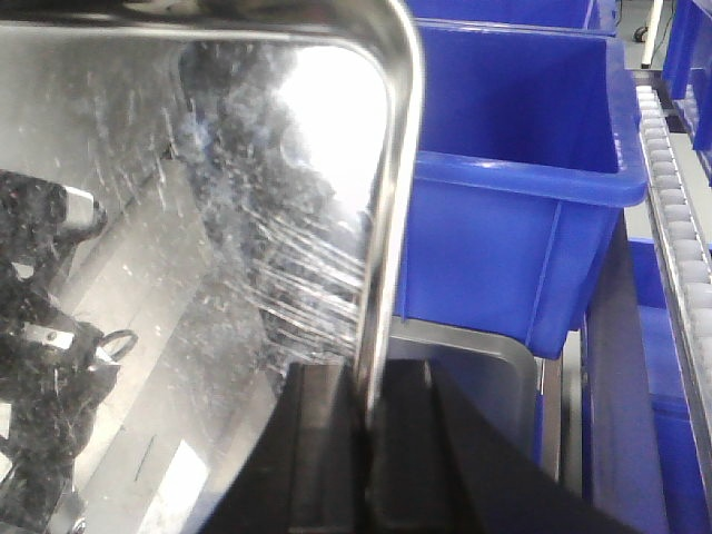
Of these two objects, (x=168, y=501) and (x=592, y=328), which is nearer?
(x=168, y=501)

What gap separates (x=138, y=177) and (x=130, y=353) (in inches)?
2.24

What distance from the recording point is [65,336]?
18.3 centimetres

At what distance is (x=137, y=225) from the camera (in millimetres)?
180

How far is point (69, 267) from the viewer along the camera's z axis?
0.18 meters

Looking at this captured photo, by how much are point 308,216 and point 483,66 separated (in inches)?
22.50

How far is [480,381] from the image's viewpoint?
44.6 cm

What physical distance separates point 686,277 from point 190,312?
0.51 meters

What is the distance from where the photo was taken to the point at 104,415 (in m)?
0.18

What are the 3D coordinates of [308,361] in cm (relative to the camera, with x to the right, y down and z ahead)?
(-1.2, 2.8, 14.0)

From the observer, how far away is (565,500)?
6.9 cm

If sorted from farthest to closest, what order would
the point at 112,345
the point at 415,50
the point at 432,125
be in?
the point at 432,125
the point at 112,345
the point at 415,50

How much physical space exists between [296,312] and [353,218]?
0.095 feet

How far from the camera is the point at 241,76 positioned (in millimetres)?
158

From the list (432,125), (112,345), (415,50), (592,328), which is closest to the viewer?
(415,50)

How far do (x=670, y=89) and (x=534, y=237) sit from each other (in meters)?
0.63

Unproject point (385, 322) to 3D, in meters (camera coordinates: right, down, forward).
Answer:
(0.007, 0.016, 0.119)

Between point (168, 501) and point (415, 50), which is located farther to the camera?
point (168, 501)

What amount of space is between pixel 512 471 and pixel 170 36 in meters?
0.15

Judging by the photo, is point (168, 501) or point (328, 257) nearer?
point (328, 257)

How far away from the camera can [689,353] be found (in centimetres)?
45.7

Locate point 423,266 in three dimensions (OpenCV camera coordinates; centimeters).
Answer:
(5.4, 1.3, 43.0)

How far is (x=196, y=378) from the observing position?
0.17 meters
